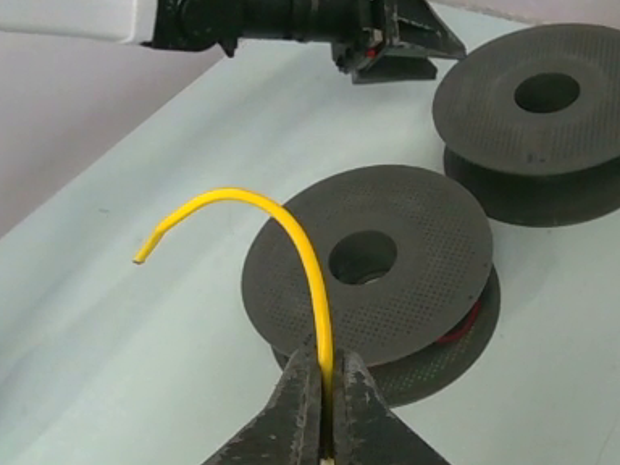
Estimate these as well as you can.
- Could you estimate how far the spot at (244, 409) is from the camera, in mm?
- Approximately 556mm.
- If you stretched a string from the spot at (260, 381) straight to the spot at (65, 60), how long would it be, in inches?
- 19.8in or so.
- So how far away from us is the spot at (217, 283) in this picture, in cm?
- 66.1cm.
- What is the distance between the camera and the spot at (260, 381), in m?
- Approximately 0.569m.
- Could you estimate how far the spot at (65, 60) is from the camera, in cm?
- Depth: 85.6cm.
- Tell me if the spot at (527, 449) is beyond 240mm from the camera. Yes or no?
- yes
